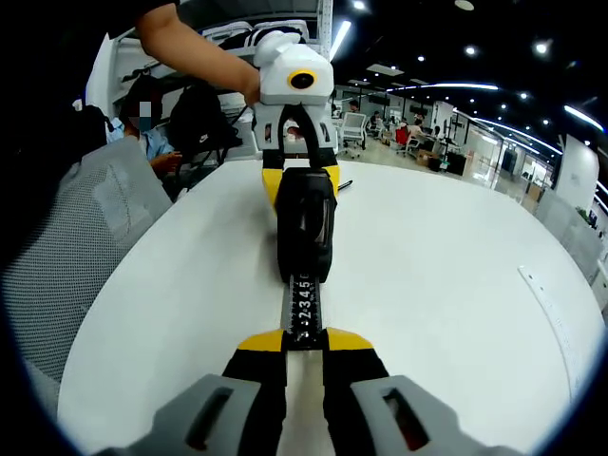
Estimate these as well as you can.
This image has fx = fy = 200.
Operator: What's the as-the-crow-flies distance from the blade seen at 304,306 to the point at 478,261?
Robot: 24.8 cm.
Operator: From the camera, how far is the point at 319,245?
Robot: 15.8 cm.
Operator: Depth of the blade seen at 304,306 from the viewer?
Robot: 13.3 cm.
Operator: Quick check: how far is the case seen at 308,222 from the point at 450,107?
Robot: 644.7 cm.
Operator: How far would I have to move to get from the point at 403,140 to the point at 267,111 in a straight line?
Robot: 490.9 cm.
